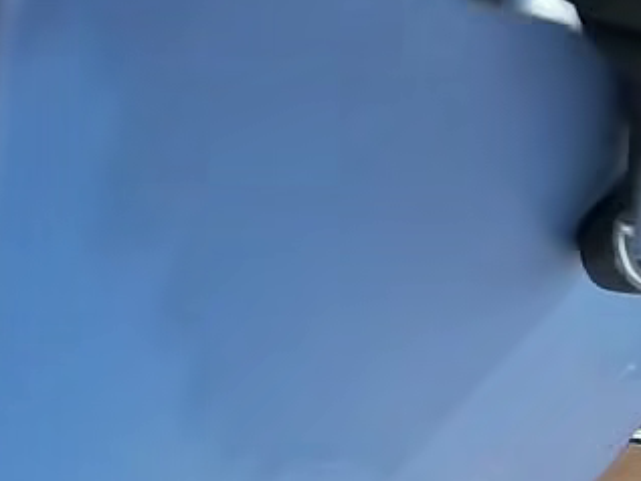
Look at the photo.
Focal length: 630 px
The nearer to the camera, of the spot at pixel (x=302, y=33) and the spot at pixel (x=257, y=469), is the spot at pixel (x=302, y=33).
The depth gap between the spot at pixel (x=35, y=172) and the farther spot at pixel (x=172, y=453) is 32 mm.
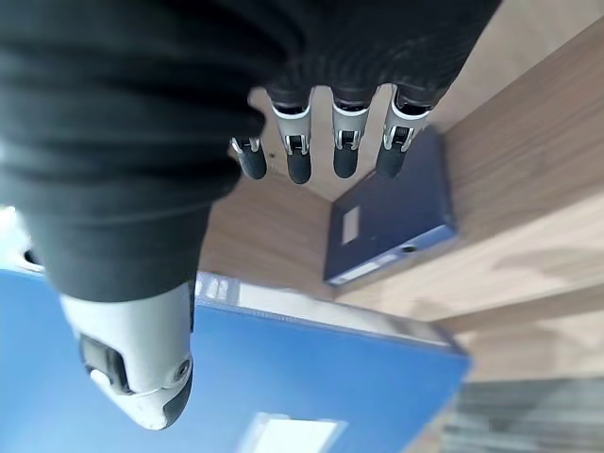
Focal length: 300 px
The nearer to the camera, of the spot at pixel (x=436, y=360) and the spot at pixel (x=92, y=60), is the spot at pixel (x=92, y=60).
The depth gap between the spot at pixel (x=399, y=97) and the farther spot at pixel (x=427, y=343) is 74 mm.
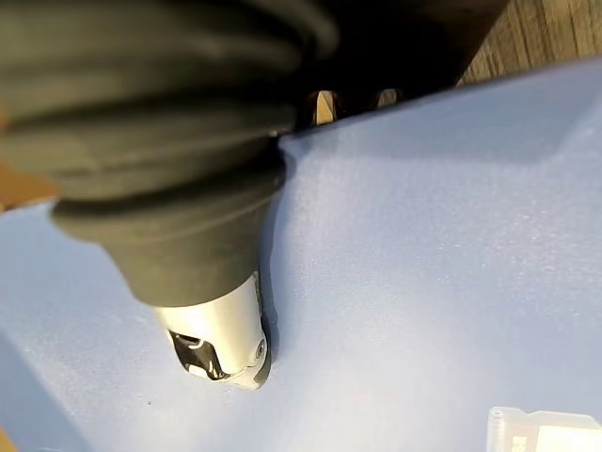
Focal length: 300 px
The nearer to the camera, of the spot at pixel (x=160, y=255) and the spot at pixel (x=444, y=387), is the spot at pixel (x=160, y=255).
The depth gap between the spot at pixel (x=139, y=203) and the farther spot at pixel (x=401, y=422) is 77 mm.
